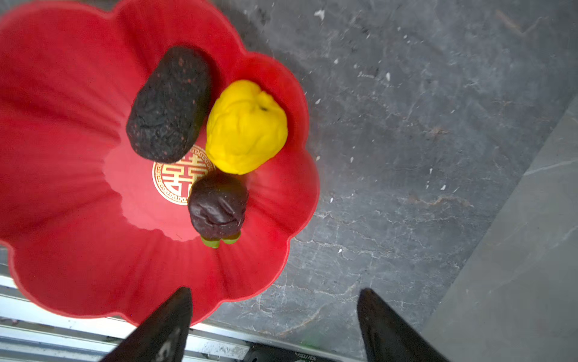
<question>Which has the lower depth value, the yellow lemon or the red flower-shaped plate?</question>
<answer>yellow lemon</answer>
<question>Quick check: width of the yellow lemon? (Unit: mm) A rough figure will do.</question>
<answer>70</answer>
